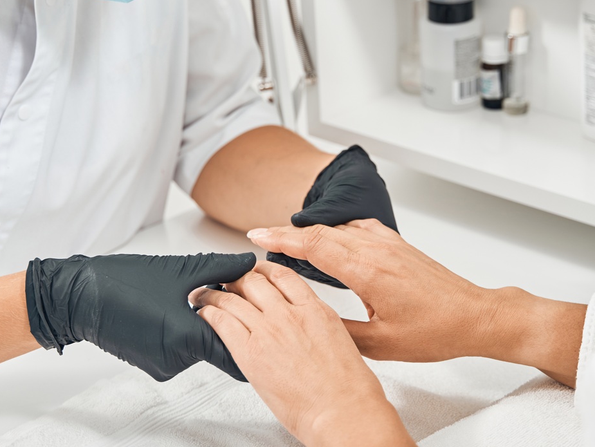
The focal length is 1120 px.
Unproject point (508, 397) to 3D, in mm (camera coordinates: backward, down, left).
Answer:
(-1002, 151, -183)

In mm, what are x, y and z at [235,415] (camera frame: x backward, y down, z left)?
(-1023, 173, 56)

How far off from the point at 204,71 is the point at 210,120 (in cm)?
6

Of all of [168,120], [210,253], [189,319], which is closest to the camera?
[189,319]

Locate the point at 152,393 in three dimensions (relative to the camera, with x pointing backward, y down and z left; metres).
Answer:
(-1.05, 0.16, 0.13)

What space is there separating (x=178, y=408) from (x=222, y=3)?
0.57 m

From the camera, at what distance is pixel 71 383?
42.7 inches

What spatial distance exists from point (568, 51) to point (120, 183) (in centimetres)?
60

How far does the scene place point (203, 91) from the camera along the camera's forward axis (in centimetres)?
141

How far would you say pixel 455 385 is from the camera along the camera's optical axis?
1073mm

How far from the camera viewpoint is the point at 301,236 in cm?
113

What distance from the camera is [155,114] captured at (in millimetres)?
1341

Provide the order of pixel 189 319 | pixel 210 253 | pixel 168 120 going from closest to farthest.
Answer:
pixel 189 319 → pixel 210 253 → pixel 168 120

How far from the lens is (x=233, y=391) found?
41.5 inches

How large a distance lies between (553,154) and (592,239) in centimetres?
11

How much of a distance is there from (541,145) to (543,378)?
0.45 meters

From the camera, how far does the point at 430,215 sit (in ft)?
4.69

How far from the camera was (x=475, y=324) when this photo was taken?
1056 millimetres

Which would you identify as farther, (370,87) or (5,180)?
(370,87)

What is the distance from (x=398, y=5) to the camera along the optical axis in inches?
62.2

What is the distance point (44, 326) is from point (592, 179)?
67 cm

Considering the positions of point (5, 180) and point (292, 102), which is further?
point (292, 102)
